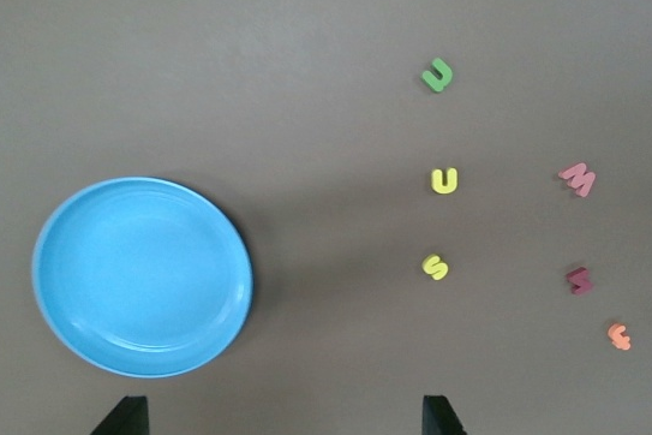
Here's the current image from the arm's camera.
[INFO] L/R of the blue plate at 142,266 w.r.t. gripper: left
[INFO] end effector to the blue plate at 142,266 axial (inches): 11.1
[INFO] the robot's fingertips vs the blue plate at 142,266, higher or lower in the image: lower
